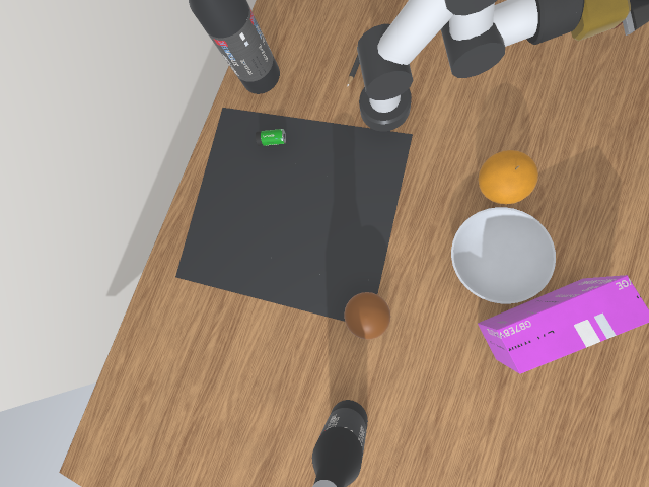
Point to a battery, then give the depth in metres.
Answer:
(271, 137), 0.618 metres

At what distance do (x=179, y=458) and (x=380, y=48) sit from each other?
2.335ft

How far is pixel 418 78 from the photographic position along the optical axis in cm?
61.2

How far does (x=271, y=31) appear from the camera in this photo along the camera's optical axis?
2.224 ft

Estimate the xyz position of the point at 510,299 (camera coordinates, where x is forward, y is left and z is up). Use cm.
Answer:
(50.9, -27.2, -8.2)

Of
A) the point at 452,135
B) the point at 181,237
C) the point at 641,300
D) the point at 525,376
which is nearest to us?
the point at 641,300

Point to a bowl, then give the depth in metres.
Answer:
(503,255), 0.543 metres

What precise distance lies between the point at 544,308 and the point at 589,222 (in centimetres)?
19.3

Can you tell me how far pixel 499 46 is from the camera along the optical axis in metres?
0.43

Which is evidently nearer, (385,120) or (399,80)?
(399,80)

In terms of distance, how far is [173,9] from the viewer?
79.8cm

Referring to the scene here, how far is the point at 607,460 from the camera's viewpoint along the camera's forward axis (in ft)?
1.59

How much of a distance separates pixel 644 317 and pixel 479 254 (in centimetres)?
20.5

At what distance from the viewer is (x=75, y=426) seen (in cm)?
130.1

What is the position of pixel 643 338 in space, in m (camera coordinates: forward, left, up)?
(0.498, -0.456, -0.136)

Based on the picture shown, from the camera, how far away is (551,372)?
51.2 cm

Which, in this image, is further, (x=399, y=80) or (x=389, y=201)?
(x=389, y=201)

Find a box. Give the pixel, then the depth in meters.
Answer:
(564, 322), 0.430 meters

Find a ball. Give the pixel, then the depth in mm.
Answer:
[367, 316], 501 mm

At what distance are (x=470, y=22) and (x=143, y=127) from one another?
0.74 meters

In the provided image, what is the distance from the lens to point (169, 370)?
2.026 ft
